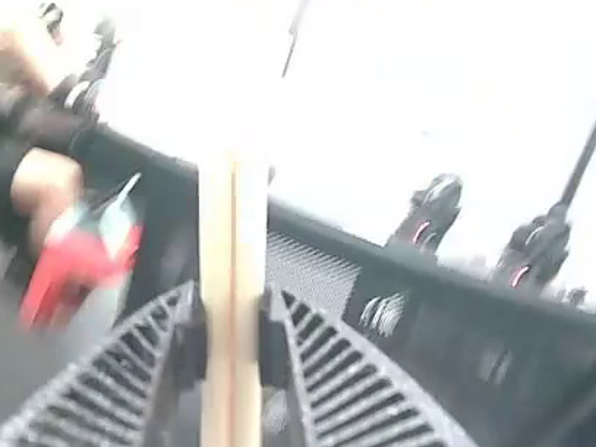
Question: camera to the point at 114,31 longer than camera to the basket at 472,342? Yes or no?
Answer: yes

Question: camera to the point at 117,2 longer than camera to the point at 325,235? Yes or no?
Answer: yes

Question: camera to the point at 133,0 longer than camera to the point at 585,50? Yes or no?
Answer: yes

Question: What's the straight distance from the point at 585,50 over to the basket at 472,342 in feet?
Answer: 5.9

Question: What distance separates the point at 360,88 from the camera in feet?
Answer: 8.2

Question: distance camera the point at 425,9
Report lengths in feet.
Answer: 7.8

